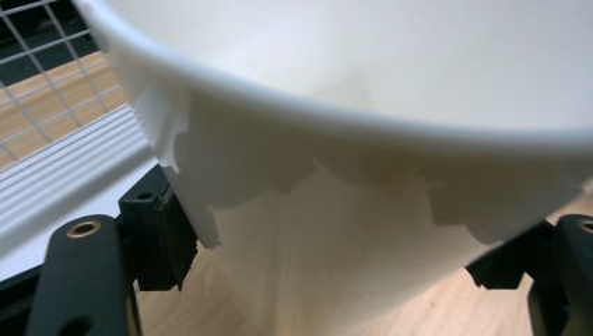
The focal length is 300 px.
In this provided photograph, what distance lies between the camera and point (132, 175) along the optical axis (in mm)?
236

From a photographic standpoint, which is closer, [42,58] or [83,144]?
[83,144]

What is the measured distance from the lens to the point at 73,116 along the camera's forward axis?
270mm

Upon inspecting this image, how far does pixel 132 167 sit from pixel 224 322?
140mm

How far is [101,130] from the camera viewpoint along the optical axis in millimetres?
262

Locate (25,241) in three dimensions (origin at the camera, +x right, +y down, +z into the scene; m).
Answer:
(-0.178, 0.048, 0.198)

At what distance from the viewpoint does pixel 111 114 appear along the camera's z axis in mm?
276

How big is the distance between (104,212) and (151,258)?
0.173m

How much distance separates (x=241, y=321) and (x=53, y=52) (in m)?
2.003

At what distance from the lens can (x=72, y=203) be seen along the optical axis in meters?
0.216

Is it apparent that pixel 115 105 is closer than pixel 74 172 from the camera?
No

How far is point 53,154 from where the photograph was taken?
0.244m

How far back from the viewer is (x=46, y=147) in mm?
248

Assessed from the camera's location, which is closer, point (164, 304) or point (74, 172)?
point (164, 304)

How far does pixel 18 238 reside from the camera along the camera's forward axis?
19.8 centimetres

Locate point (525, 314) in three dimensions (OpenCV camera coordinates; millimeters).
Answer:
(144, 92, 190)

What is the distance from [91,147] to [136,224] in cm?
22.2
